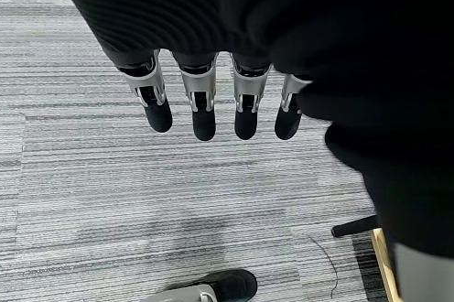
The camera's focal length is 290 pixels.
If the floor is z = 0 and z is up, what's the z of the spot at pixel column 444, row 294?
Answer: 21.4 inches
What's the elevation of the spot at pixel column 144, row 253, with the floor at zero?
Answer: 0.0 inches
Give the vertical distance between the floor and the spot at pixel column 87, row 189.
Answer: 0.0 inches
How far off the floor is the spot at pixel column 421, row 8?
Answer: 22.8 inches
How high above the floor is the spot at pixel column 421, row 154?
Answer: 22.2 inches
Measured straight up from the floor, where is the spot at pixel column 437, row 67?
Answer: 22.6 inches
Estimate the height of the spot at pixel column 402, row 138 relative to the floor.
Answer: 22.2 inches
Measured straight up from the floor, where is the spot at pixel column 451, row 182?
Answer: 22.1 inches
